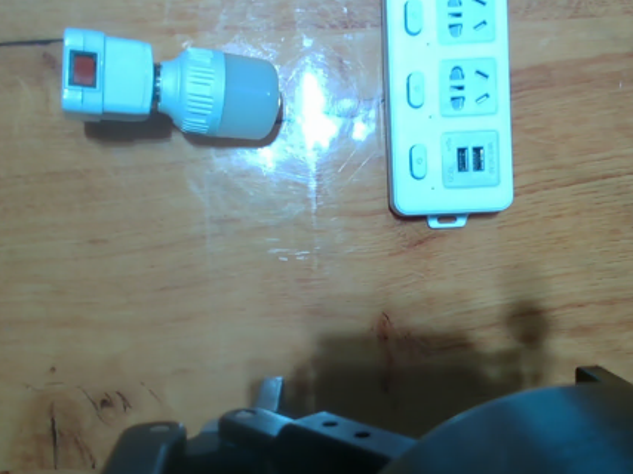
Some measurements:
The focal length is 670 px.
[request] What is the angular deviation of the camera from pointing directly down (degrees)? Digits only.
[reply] 3
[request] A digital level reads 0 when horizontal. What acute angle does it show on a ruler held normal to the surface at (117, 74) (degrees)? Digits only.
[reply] 65
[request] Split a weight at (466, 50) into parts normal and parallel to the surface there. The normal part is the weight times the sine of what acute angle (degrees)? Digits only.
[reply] 89
